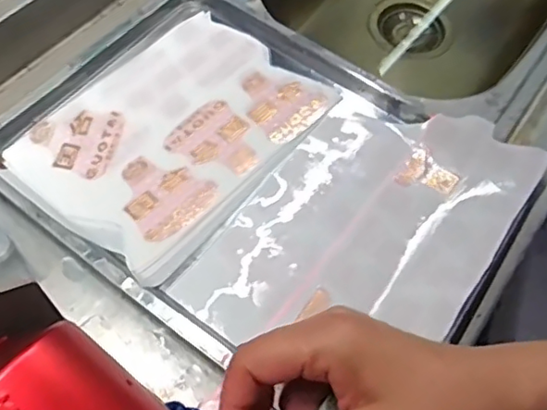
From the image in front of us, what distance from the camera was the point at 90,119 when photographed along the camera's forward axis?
50.2cm

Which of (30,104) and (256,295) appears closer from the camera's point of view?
(256,295)

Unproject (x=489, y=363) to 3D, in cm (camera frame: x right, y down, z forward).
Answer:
(9.8, 7.2, 27.3)

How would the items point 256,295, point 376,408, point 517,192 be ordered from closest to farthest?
1. point 376,408
2. point 256,295
3. point 517,192

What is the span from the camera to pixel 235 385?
268 mm

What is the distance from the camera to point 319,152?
0.502 meters

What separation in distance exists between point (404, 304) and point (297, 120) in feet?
0.607

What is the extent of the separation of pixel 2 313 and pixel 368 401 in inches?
7.76

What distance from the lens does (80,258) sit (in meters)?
0.428

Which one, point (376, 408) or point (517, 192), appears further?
point (517, 192)

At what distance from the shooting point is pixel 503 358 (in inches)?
10.88

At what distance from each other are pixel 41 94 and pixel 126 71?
0.077 m

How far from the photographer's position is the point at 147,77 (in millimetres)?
528

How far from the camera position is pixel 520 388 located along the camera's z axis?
262 mm

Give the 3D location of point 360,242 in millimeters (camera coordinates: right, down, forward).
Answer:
(67, 29, 460)

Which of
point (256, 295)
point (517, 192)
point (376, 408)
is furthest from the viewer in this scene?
point (517, 192)

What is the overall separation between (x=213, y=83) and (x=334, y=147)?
0.412 ft

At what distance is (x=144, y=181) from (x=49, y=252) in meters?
0.090

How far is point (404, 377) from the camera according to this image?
256 millimetres

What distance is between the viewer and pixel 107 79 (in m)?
0.520

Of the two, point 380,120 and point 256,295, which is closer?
point 256,295

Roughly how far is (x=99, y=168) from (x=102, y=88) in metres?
0.084

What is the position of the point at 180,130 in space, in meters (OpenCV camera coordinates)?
(-0.081, -0.064, 0.503)
